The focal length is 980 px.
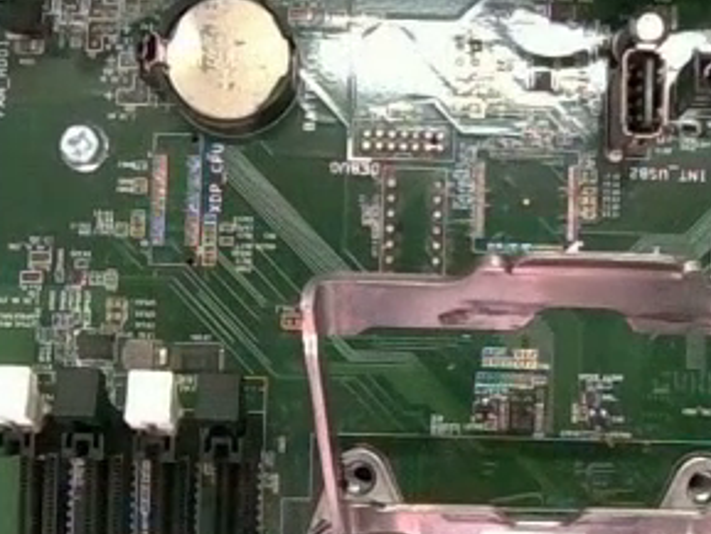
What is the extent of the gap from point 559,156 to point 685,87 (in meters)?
0.023

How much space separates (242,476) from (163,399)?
0.070 feet

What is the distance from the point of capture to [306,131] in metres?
0.165

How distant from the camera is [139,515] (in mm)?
157

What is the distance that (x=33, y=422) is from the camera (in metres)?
0.148

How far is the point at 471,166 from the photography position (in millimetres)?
162

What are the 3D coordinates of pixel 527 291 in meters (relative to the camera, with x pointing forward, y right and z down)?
(0.156, 0.028, 0.004)

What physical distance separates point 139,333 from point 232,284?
0.056 ft

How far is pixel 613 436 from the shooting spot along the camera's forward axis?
6.11 inches

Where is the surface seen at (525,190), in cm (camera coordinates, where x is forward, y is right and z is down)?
(16.1, 2.8, -1.3)

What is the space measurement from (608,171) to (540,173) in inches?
0.45

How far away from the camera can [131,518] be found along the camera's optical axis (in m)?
0.157

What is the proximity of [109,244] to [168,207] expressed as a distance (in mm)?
11

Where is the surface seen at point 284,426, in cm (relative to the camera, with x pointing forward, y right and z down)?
(16.0, -1.1, 2.6)

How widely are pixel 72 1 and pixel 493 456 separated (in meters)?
0.102

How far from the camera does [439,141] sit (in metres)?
0.163

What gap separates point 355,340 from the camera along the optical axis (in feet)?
0.526

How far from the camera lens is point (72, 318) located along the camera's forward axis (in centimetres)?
16.5
